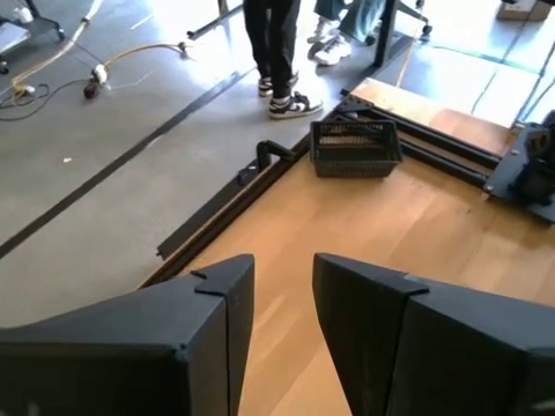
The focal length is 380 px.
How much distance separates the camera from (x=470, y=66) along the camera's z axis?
2345 millimetres

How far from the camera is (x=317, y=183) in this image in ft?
2.365

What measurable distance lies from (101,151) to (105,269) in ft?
2.966

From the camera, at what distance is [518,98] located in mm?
2129

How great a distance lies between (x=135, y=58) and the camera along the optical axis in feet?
9.803

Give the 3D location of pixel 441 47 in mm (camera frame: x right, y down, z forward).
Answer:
(1047, -1032, 2501)

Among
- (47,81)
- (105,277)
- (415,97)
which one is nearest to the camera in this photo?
(415,97)

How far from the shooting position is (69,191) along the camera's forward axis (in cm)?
205.8

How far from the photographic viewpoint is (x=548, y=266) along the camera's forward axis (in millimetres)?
589

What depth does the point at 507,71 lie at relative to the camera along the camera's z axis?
229.9 cm

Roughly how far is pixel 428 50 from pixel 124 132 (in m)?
2.040

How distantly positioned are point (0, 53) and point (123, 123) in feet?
5.450

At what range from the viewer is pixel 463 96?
7.049 feet

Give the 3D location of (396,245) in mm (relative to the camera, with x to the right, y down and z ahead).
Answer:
(191, 62, 626)

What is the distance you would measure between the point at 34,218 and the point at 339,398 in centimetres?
203.4

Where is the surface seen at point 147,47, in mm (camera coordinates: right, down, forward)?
(-1107, -1358, 3094)

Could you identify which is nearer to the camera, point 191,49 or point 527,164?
point 527,164

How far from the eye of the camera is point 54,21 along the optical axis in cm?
327.3

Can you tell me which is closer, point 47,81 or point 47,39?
point 47,81

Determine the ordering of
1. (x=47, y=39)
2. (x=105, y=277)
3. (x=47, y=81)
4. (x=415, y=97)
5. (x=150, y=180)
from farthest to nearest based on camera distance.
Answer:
1. (x=47, y=39)
2. (x=47, y=81)
3. (x=150, y=180)
4. (x=105, y=277)
5. (x=415, y=97)

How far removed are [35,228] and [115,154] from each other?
2.086ft

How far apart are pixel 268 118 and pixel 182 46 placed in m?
1.214

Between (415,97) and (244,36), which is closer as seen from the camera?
(415,97)
